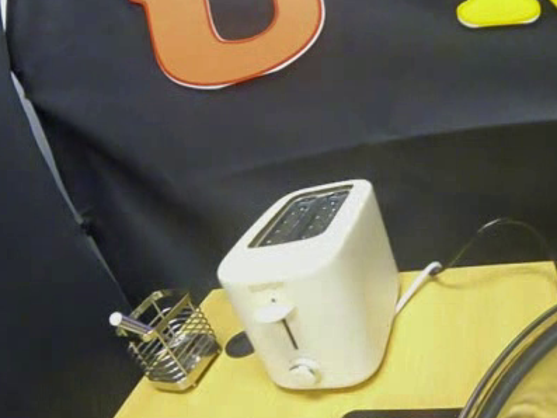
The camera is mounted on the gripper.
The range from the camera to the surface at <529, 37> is 46.0 centimeters.
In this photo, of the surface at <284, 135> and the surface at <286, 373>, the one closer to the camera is the surface at <286, 373>.
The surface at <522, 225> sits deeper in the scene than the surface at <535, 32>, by 7.4 centimeters.
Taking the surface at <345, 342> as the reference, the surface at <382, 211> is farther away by 24.2 centimeters.
